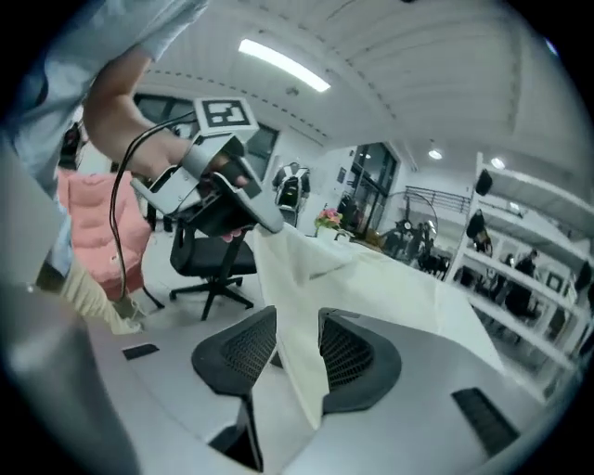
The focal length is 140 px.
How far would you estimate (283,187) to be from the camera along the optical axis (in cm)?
177.1

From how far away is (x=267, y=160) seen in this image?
3.063m

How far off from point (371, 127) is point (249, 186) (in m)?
3.276

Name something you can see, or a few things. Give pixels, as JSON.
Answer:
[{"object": "towel", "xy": [371, 279]}]

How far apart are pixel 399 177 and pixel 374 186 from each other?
1.780m

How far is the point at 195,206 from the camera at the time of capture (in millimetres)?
137

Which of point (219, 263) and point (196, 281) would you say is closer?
point (219, 263)

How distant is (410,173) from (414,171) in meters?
0.250

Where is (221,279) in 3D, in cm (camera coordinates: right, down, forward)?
(-43.2, 22.1, 72.0)

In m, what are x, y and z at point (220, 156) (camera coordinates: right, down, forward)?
(-0.083, -0.090, 0.125)

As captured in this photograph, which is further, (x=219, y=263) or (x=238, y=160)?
(x=219, y=263)

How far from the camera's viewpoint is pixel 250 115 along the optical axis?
0.132m

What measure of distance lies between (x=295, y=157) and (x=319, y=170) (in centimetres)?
75.5

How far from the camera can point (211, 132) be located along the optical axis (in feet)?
0.352

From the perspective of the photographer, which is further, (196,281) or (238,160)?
(196,281)

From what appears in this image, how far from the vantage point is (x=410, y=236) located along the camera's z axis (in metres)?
1.331

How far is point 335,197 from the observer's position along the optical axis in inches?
156.89

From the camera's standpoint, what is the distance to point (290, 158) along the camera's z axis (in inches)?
104.13
